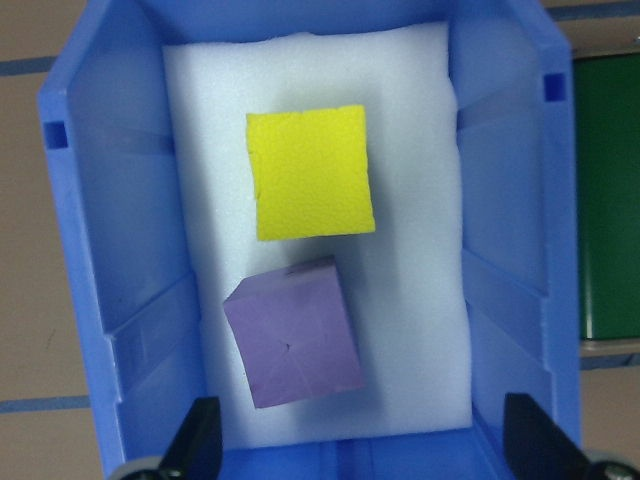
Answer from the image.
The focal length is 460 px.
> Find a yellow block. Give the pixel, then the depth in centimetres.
(310, 173), 21.9 cm
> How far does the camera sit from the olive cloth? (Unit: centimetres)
not in view
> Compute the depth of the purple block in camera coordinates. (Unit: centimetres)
roughly 23.5 cm
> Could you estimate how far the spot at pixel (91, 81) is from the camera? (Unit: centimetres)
roughly 19.5 cm
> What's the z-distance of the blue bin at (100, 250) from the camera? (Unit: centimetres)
roughly 19.5 cm
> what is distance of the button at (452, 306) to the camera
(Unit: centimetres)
button not found
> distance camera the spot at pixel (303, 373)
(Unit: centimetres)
roughly 23.9 cm
